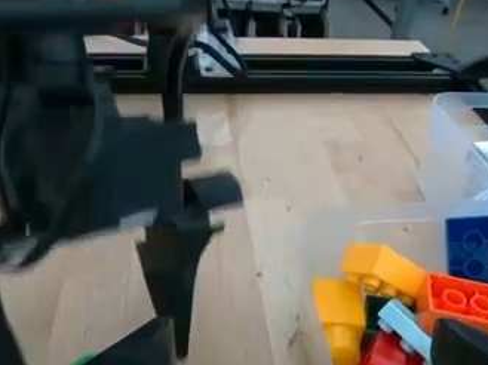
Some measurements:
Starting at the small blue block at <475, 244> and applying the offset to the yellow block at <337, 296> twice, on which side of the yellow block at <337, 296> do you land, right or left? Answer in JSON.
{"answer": "left"}
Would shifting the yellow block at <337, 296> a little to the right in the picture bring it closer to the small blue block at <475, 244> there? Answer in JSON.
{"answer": "yes"}
